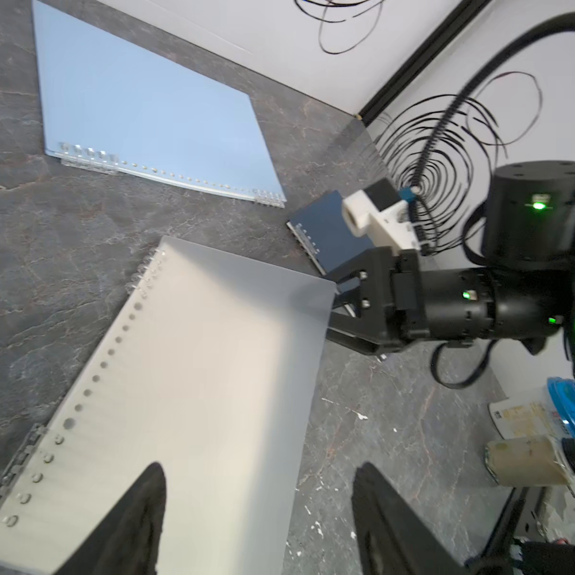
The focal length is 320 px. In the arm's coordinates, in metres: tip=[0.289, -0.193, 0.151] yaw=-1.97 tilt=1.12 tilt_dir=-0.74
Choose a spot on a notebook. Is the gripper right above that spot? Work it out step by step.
Notebook: pixel (138, 116)
Going straight down, the gripper lands at: (123, 486)
Error right in the image ≈ -0.053 m (measured parallel to the ground, though from here the point appears right of the landing spot)
Error up in the image ≈ 0.311 m
Image right, in the arm's axes = (cos(yaw), sin(yaw)) = (cos(-1.97), sin(-1.97)) = (-0.389, -0.921)
Image up, in the arm's axes = (-sin(yaw), cos(yaw)) = (0.921, -0.389)
Move = error right * image right + error up * image up = -0.053 * (-0.389, -0.921) + 0.311 * (0.921, -0.389) = (0.307, -0.072) m
Target = tip + move = (0.289, -0.193) + (0.307, -0.072) = (0.596, -0.265) m
Distance to move = sqrt(0.307^2 + (-0.072)^2) = 0.315 m
Lined up (within 0.02 m)? 0.315 >= 0.02, so no
